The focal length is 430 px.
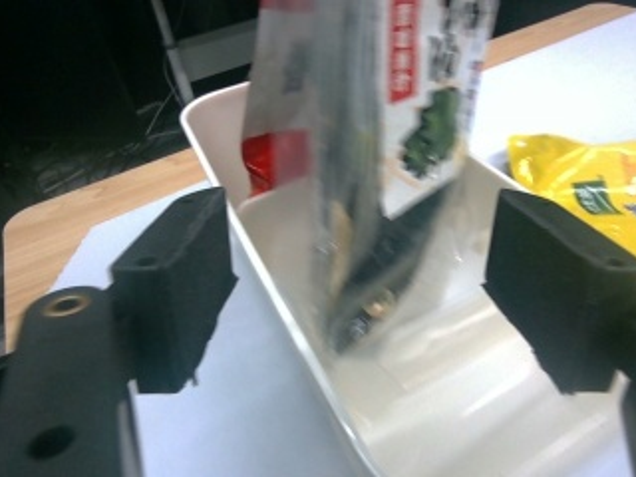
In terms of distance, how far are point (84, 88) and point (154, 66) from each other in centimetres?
27.4

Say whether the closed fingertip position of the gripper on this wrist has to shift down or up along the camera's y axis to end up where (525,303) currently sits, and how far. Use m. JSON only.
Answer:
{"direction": "down", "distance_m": 0.019}

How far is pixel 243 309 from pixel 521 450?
158 mm

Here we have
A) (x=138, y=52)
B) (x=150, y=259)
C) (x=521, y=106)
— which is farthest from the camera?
(x=138, y=52)

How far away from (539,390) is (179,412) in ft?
0.56

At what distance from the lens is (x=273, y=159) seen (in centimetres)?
22.5

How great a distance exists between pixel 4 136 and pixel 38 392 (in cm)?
192.5

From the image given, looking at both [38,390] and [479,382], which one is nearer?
[38,390]

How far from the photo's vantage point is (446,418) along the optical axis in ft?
0.62

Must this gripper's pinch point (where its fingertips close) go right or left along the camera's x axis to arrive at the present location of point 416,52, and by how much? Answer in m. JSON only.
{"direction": "right", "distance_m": 0.022}

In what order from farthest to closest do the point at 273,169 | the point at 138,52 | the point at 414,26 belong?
the point at 138,52, the point at 273,169, the point at 414,26

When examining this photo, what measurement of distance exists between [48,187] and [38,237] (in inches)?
60.44

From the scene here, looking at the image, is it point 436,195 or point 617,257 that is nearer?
point 617,257

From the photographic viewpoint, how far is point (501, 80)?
0.43m

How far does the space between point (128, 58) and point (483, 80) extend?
5.194ft

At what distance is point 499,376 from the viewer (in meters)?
0.20

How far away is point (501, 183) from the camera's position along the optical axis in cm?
22.8

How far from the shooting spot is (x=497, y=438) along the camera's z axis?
0.593 feet

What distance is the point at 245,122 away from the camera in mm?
205

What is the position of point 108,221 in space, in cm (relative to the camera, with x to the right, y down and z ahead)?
(-15.9, -1.3, 33.4)

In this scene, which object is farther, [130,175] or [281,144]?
[130,175]

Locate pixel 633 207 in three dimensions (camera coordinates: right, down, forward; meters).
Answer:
(0.191, -0.019, 0.253)

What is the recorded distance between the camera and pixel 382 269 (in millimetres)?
171

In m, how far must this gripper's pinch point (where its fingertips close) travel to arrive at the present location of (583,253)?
0.05

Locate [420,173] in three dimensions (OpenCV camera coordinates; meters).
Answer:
(0.038, -0.024, 0.156)

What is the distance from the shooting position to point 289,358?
0.23 meters

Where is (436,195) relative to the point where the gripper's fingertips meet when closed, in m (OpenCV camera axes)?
(0.037, -0.012, 0.058)
